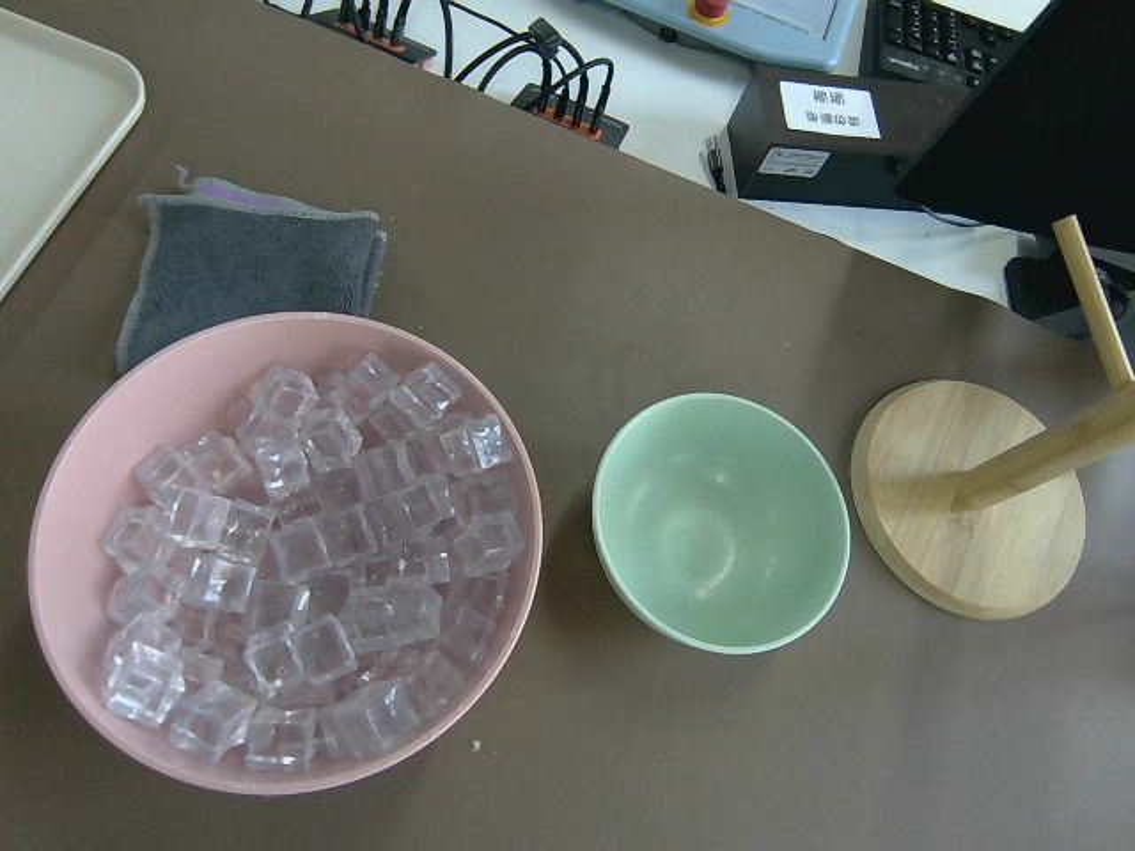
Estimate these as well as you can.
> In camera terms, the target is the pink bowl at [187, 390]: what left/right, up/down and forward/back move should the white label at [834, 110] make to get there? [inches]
Left: 15.2 inches / down: 9.4 inches / back: 11.5 inches.
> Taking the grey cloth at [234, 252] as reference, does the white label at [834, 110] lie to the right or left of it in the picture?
Right.
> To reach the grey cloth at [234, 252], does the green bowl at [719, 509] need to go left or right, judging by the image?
Left.
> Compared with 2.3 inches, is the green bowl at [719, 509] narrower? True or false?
False.
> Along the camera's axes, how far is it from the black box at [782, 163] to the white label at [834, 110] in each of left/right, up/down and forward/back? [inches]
Right: 1.7 inches / up: 1.7 inches / forward: 0.1 inches.
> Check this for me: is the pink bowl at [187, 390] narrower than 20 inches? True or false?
True.
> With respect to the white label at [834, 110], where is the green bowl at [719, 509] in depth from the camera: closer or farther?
Closer.
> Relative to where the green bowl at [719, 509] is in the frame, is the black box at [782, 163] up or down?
Up.
